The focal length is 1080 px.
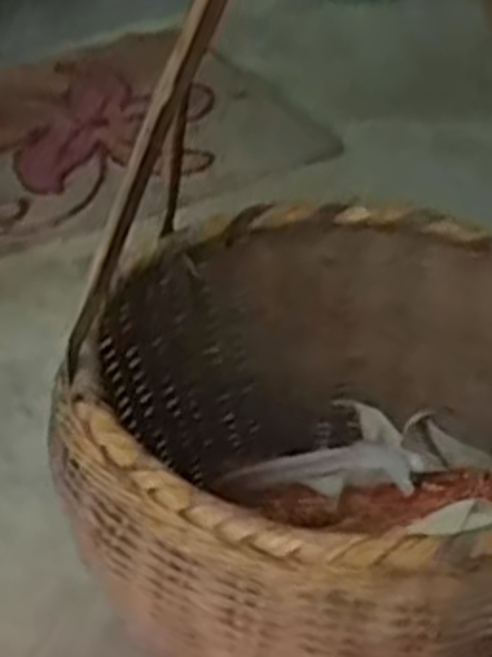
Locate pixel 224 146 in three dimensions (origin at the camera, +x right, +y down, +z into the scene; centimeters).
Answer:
(-3.2, -28.5, 178.9)

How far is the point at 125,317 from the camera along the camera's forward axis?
0.910 meters

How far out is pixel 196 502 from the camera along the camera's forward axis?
0.639 metres

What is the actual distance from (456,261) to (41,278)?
1.930ft

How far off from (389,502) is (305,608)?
33.4cm

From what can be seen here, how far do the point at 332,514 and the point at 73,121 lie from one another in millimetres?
908

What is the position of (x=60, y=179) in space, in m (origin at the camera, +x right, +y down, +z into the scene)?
(-0.253, -0.200, 1.549)

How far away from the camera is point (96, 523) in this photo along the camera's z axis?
696mm

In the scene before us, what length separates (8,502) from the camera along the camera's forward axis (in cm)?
105.2

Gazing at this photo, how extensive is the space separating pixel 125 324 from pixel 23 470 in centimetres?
24.8

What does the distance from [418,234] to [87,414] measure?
34.4 centimetres

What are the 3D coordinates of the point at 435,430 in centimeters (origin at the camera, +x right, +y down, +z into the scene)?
(17.6, 9.4, 99.5)

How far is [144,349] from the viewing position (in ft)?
3.113

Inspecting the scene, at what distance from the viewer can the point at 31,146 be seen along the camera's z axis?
159.2cm

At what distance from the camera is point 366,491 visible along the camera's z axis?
3.146ft

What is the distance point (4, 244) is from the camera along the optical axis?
4.643 feet

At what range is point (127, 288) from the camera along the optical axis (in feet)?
2.862

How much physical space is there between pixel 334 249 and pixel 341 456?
179 millimetres
